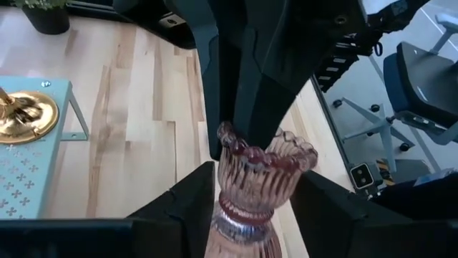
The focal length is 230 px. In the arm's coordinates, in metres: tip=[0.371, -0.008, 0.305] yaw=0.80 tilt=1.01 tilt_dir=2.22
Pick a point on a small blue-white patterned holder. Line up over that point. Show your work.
Small blue-white patterned holder: at (27, 160)
Spot straight below the gripper: (252, 171)
Gap right in the image ~ -0.186 m
Gap up in the image ~ 0.064 m
Image right, in the arm's axes = (cos(yaw), sin(yaw)) = (cos(0.80), sin(0.80)) = (0.697, 0.717)
Image up, in the arm's axes = (-sin(yaw), cos(yaw)) = (-0.717, 0.697)
Move = gap right * image right + gap up * image up = -0.186 * (0.697, 0.717) + 0.064 * (-0.717, 0.697) = (-0.176, -0.089) m
Goal = tip + move = (0.371, -0.008) + (-0.176, -0.089) = (0.195, -0.097) m
Length of the move = sqrt((-0.176)**2 + (-0.089)**2) = 0.197 m
Lined up before the move (within 0.02 m)? 0.197 >= 0.02, so no
